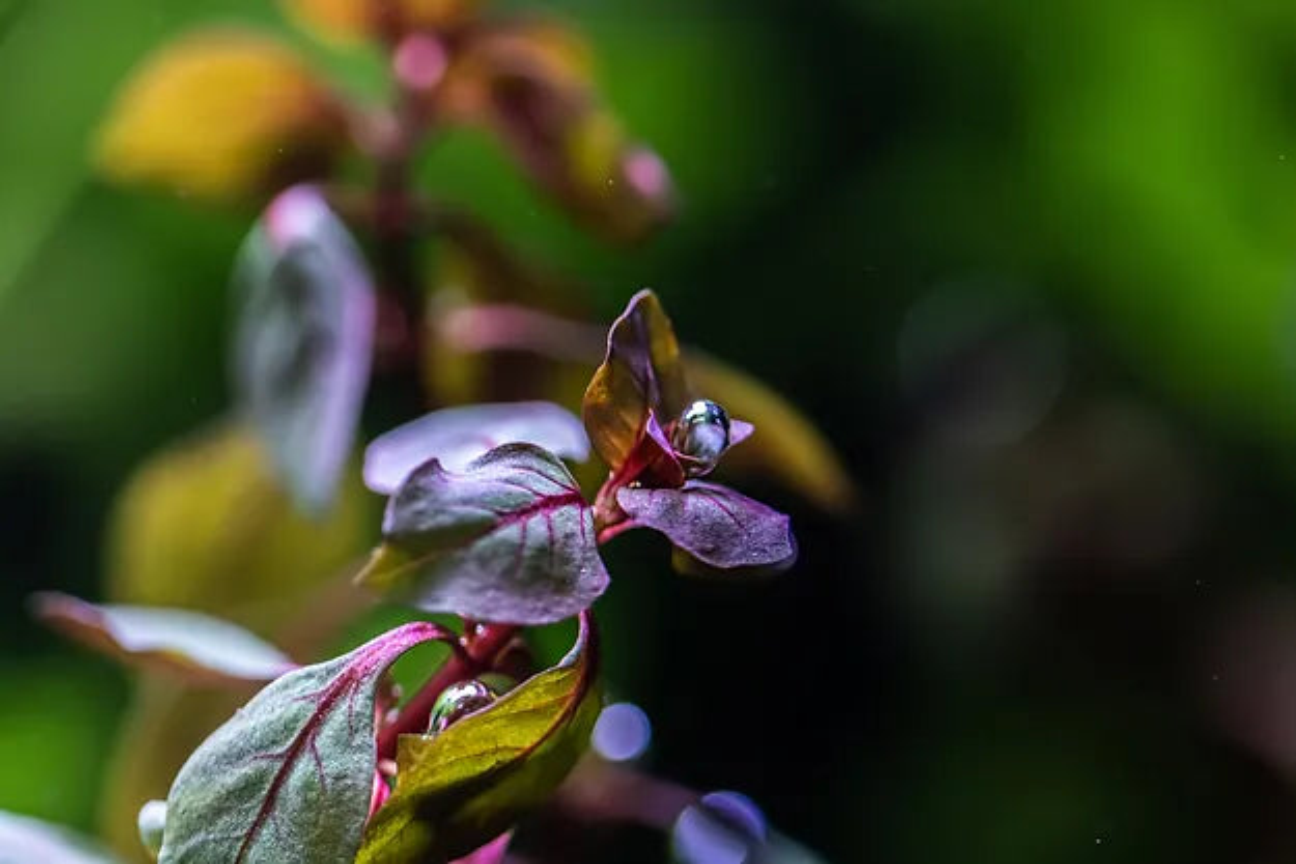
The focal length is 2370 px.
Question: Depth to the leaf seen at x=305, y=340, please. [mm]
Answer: 150 mm.

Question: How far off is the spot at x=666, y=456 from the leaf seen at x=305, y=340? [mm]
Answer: 52 mm.

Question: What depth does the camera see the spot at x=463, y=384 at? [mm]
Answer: 176 mm.

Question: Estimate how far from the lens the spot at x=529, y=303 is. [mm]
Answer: 178 mm.

